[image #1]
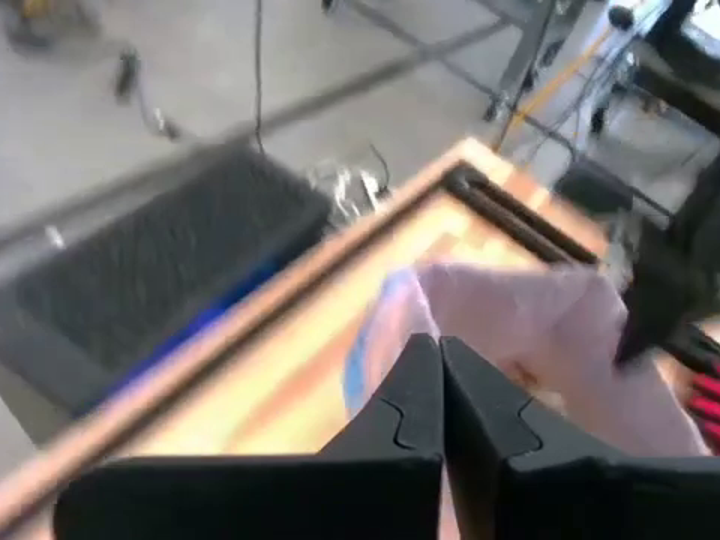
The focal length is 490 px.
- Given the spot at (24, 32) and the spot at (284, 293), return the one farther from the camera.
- The spot at (24, 32)
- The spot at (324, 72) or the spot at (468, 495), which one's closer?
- The spot at (468, 495)
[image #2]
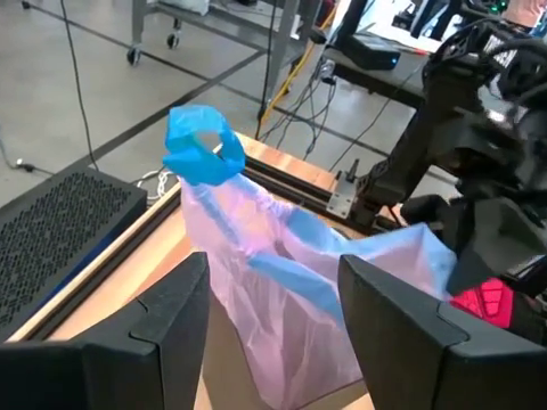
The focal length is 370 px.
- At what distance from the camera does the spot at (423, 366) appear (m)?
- 0.07 m
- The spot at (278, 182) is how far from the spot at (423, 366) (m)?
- 0.84 m
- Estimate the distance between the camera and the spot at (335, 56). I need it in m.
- 1.07 m
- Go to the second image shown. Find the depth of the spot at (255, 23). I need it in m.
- 2.99 m
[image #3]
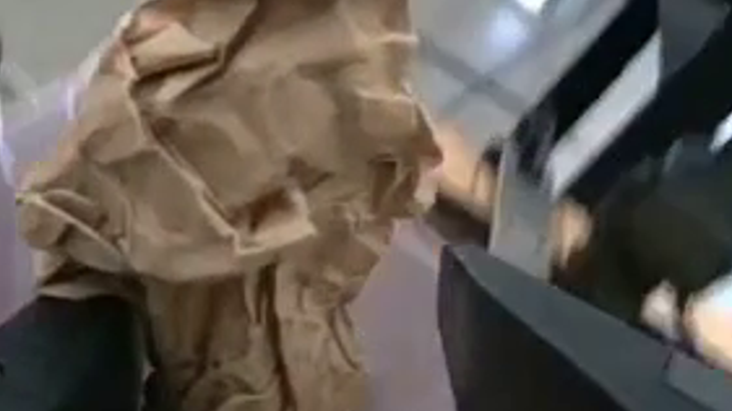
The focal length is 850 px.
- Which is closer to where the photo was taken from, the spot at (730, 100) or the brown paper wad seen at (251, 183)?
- The brown paper wad seen at (251, 183)
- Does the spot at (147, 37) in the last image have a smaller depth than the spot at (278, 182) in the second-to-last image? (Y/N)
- Y
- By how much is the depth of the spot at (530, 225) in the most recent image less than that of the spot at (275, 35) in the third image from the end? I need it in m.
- 1.82 m
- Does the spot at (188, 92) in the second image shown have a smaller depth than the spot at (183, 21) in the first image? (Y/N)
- N
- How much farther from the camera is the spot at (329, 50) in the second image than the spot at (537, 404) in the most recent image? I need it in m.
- 1.00 m
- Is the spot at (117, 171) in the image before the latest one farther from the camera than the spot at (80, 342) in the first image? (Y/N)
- Y
